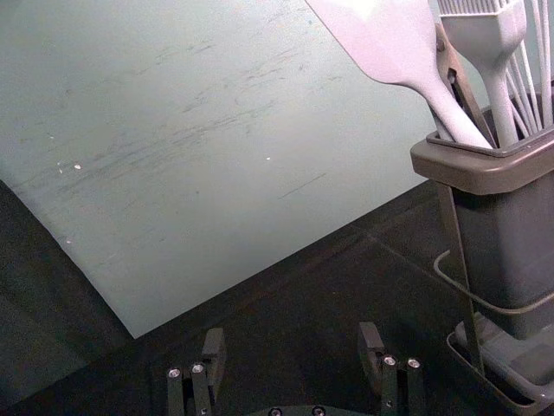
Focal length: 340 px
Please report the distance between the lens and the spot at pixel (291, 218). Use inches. 30.4 in
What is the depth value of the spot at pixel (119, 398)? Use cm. 35.5 cm
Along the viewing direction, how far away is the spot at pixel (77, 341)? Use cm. 61.7 cm
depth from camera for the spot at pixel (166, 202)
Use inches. 26.4 in
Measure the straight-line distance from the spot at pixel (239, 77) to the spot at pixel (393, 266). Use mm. 454 mm
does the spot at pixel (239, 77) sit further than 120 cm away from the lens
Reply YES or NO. NO
